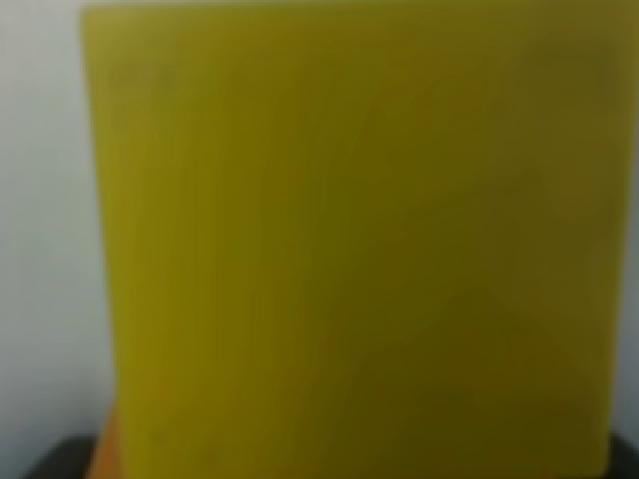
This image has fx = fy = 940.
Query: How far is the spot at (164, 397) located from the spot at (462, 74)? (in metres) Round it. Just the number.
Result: 0.04
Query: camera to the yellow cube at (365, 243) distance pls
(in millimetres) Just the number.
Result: 80
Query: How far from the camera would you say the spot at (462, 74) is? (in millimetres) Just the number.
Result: 76
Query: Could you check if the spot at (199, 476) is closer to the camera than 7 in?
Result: Yes
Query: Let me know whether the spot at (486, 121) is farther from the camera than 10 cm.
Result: No
